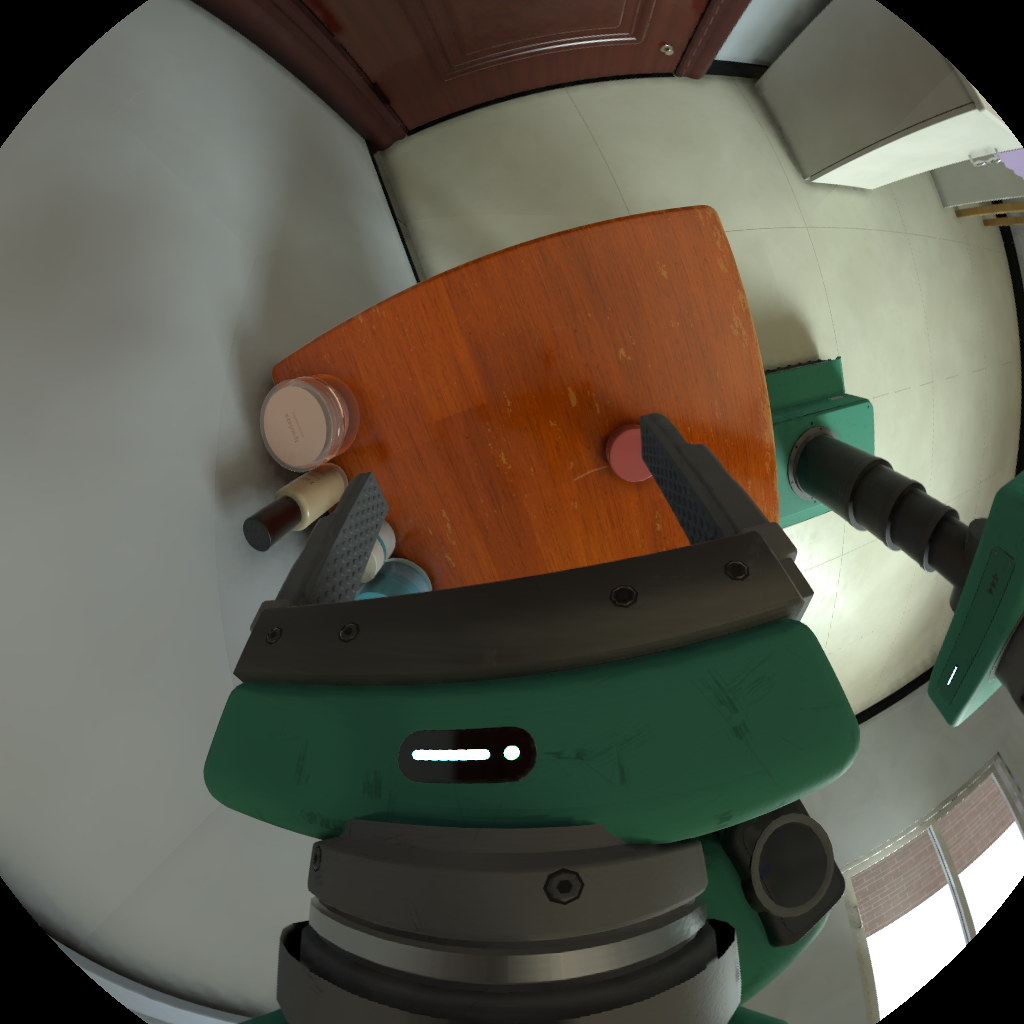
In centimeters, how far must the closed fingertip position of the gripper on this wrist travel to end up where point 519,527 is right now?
16.3

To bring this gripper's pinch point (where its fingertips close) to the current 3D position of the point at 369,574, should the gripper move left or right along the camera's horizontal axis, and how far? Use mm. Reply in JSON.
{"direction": "left", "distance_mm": 112}

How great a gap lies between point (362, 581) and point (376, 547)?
3.3 cm

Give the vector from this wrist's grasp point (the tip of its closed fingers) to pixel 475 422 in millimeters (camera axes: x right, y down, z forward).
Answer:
(-25, -47, 128)

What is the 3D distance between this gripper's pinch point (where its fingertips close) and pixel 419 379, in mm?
158

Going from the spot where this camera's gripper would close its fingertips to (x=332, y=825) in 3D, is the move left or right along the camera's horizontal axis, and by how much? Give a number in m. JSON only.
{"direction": "left", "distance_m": 0.023}

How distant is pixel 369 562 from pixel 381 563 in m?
0.013

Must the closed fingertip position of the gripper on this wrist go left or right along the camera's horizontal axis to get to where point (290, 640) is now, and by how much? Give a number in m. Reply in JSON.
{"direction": "left", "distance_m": 0.043}

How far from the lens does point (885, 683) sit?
137.0 cm

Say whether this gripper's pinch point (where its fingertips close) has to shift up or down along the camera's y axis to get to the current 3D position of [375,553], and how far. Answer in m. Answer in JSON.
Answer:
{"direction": "down", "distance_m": 0.053}

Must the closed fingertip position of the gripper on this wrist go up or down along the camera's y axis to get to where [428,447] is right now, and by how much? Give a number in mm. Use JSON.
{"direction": "up", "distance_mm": 31}

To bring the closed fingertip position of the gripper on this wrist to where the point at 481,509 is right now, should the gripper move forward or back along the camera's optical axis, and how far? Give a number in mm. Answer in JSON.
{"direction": "forward", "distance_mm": 156}

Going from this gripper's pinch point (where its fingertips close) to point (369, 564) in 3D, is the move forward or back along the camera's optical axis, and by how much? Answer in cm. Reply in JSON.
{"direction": "forward", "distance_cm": 13.3}

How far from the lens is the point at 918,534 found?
0.368 metres

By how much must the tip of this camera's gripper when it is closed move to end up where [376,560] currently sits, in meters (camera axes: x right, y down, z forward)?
(-0.104, 0.058, 0.132)

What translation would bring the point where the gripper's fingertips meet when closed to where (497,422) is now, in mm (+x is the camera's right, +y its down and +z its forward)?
(-8, -47, 126)

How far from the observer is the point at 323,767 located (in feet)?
0.139

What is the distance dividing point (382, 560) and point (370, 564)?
1.4 centimetres

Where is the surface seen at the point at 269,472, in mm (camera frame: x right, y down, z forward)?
(-206, -34, 275)

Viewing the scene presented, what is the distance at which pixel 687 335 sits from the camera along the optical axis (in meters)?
0.237
